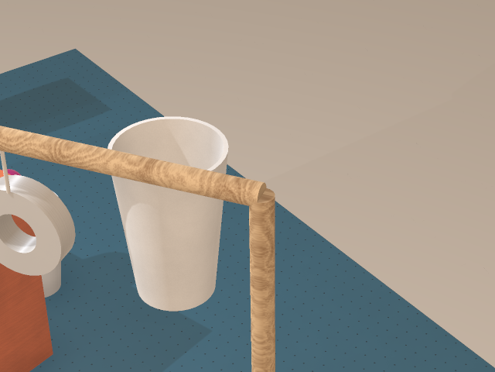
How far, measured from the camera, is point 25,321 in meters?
1.18

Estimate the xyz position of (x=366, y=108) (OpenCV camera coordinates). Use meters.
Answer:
(0.291, -0.187, 2.837)

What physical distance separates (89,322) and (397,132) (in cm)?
158.5

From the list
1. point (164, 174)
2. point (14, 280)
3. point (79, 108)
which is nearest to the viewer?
point (164, 174)

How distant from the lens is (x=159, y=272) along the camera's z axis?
770mm

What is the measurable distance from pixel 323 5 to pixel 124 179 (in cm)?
263.2

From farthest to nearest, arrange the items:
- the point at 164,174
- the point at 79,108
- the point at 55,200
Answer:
the point at 79,108
the point at 55,200
the point at 164,174

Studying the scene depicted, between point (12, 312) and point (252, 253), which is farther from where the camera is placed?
point (12, 312)

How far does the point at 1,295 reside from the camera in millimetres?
1138

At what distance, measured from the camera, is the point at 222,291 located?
4.320ft

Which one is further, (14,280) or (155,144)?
(14,280)

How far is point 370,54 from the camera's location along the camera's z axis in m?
3.06

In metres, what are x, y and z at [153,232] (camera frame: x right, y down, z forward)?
(-0.060, 0.030, 0.747)

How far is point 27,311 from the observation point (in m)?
1.18

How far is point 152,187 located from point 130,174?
0.02 m

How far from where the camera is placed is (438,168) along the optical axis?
2623 millimetres

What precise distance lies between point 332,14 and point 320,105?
1.607 feet

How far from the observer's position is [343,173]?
2.61 m

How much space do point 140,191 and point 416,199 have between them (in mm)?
1851

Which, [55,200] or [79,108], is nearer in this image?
[55,200]

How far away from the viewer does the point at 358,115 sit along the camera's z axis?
9.223ft

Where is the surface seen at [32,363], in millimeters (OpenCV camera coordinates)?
(-224, 184, 1215)

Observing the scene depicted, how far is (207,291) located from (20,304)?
42.2cm
